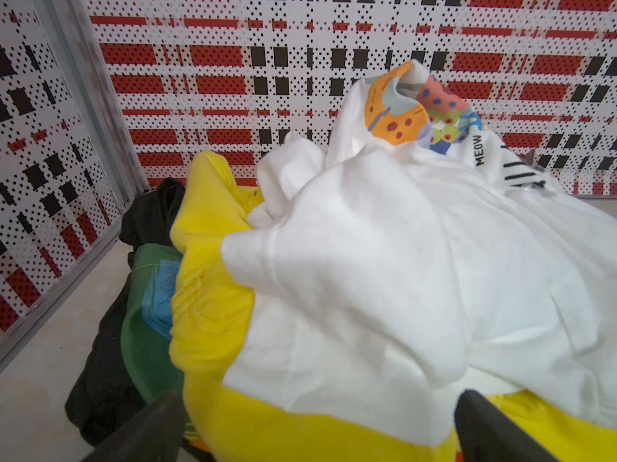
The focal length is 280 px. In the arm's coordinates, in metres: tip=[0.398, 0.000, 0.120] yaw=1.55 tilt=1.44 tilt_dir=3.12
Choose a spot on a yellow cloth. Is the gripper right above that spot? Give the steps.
Yellow cloth: at (286, 456)
Going straight down, the gripper lands at: (316, 442)
Offset right in the image ≈ -0.011 m
Offset up in the image ≈ -0.003 m
Image right, in the arm's axes = (cos(yaw), sin(yaw)) = (cos(1.55), sin(1.55)) = (0.021, 1.000)
Image up, in the arm's axes = (-sin(yaw), cos(yaw)) = (-1.000, 0.021)
Move = offset right × image right + offset up × image up = -0.011 × (0.021, 1.000) + (-0.003) × (-1.000, 0.021) = (0.003, -0.011) m
Target = tip + move = (0.398, 0.000) + (0.003, -0.011) = (0.401, -0.011) m
Distance to move = √(0.003² + (-0.011)²) = 0.011 m
Lined up (within 0.02 m)? 0.011 < 0.02, so yes
